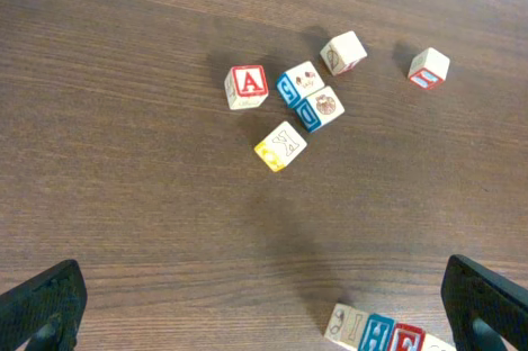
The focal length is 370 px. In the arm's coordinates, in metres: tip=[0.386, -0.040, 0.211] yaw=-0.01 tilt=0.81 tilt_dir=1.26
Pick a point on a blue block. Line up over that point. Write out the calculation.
Blue block: pixel (284, 86)
Where the gripper would land: (181, 268)
Error right in the image ≈ 0.082 m
Error up in the image ≈ 0.172 m
Image right, in the arm's axes = (cos(yaw), sin(yaw)) = (cos(-0.01), sin(-0.01)) = (1.000, -0.010)
Image up, in the arm's axes = (-sin(yaw), cos(yaw)) = (0.010, 1.000)
Move = error right · image right + error up · image up = 0.082 · (1.000, -0.010) + 0.172 · (0.010, 1.000) = (0.084, 0.171) m
New position = tip + move = (0.386, -0.040) + (0.084, 0.171) = (0.470, 0.131) m
Length of the move = √(0.084² + 0.171²) = 0.191 m
Lined up before moving (within 0.02 m)? 0.191 ≥ 0.02, so no
